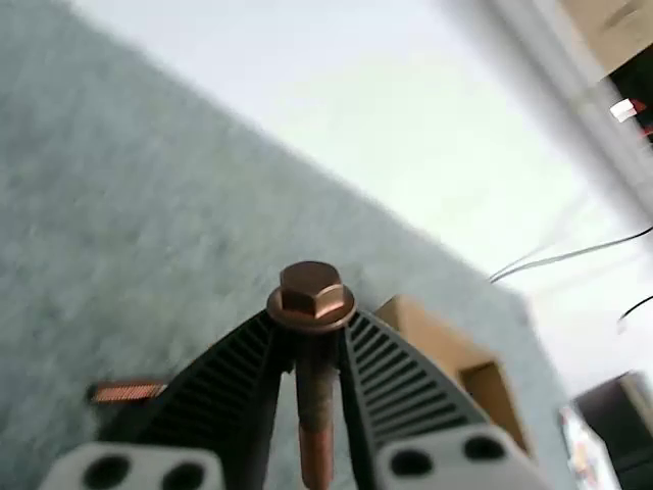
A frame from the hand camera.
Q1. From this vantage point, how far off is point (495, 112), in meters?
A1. The depth is 0.540 m.

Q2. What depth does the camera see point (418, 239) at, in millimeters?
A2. It's about 642 mm away.

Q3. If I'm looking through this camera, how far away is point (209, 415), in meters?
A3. That's 0.089 m.

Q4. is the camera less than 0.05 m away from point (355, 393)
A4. No

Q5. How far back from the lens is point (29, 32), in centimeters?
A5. Somewhere near 33.3 cm.

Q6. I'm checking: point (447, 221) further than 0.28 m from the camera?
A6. Yes

